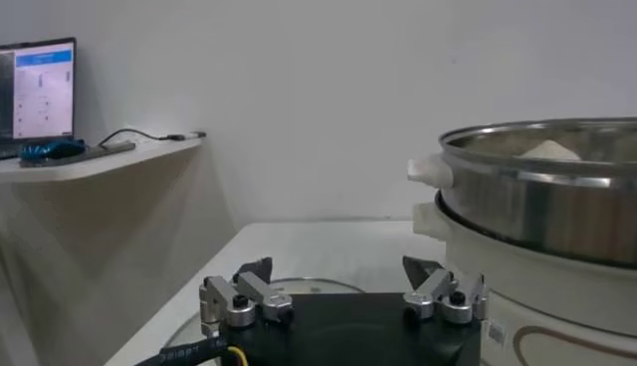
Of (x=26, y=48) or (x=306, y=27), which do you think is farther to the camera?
(x=26, y=48)

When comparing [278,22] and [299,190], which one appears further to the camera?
[299,190]

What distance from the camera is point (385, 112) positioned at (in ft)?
2.197

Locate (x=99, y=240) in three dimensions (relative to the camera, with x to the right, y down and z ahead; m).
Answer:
(-0.600, 0.146, 0.874)

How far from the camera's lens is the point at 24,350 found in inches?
35.35

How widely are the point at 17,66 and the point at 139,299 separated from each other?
2.159 feet

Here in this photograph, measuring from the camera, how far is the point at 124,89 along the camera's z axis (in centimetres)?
75.8

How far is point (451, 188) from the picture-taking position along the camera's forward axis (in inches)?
13.08

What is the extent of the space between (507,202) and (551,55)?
1.628 feet

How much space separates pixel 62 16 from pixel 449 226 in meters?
0.938

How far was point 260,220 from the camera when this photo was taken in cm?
78.1

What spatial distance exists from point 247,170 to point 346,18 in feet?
1.262

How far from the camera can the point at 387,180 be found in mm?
706

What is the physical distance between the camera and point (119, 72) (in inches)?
29.55

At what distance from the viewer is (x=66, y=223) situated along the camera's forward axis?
34.55 inches

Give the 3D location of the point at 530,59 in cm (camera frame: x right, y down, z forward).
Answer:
(38.6, -23.5, 60.0)

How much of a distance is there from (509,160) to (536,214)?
4.5cm

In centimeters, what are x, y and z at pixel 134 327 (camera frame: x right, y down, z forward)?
(-53.9, 40.8, 93.5)

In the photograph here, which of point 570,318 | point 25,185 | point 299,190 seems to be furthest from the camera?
point 25,185

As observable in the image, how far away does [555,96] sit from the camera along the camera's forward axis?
23.98 inches

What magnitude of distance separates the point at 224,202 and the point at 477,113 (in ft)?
1.928

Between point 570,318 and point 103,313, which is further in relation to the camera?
point 103,313

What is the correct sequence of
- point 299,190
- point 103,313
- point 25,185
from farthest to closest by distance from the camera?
point 103,313 → point 25,185 → point 299,190
